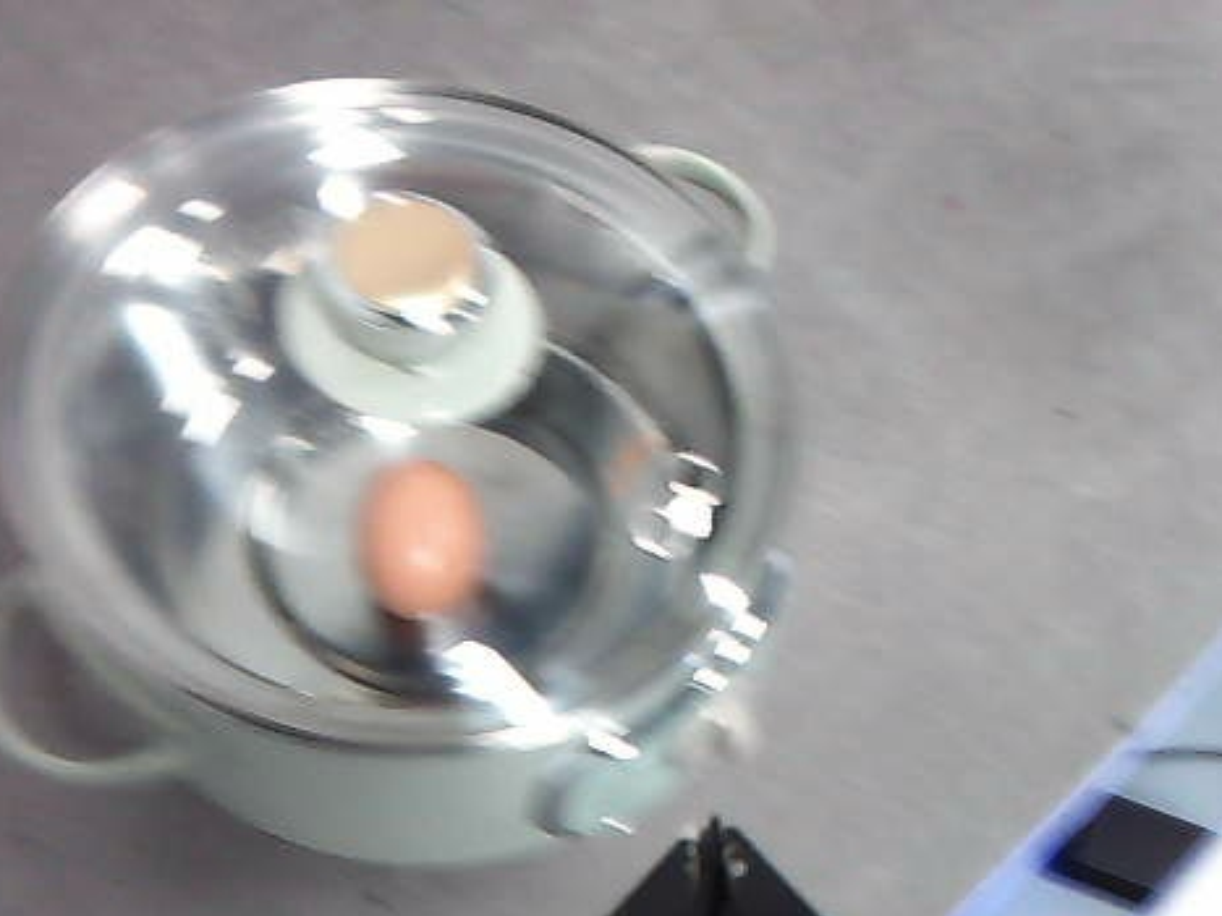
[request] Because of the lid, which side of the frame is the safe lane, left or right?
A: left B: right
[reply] B
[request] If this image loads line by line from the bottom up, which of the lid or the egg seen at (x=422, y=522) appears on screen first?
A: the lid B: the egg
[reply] B
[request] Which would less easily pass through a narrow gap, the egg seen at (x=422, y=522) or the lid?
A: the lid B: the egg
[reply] A
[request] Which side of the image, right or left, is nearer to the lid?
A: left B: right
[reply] A
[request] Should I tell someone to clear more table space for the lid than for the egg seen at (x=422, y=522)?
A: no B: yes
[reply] B
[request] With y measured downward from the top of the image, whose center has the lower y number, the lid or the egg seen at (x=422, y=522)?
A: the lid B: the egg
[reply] A
